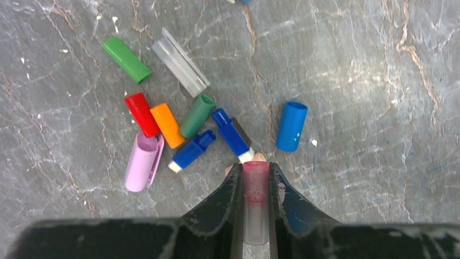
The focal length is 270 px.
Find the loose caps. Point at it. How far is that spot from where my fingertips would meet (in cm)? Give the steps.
Where the fingertips would meet: at (256, 168), depth ≈ 14.9 cm
Loose caps: at (167, 125), depth ≈ 18.3 cm
Ahead = object depth - fingertip depth = 18.3 - 14.9 = 3.4 cm
Right of the fingertips ≈ -6.2 cm
Down from the fingertips ≈ -2.5 cm
Straight-line distance = √(ahead² + right² + down²) = √(3.4² + (-6.2)² + (-2.5)²) = 7.5 cm
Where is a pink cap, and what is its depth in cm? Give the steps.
Pixel: (255, 183)
Edge pixels: (256, 161), (256, 245)
Size in pixels = 245 - 161 = 84 px
Real size ≈ 4.1 cm
Depth = focal length · real size / size in pixels = 270 · 4.1 / 84 = 13.2 cm
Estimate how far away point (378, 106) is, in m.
0.176
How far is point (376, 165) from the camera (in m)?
0.194
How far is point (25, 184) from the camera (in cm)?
22.5
